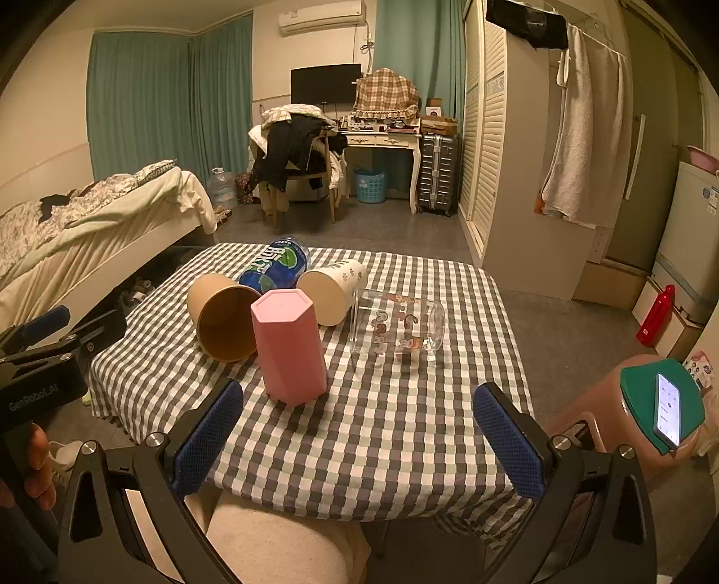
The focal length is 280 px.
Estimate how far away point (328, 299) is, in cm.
32.1
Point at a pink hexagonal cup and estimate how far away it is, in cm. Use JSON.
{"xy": [290, 353], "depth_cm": 21.7}
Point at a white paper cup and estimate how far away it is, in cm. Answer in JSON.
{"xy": [330, 286], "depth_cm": 31.3}
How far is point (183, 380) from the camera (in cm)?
25.6
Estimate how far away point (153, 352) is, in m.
0.284
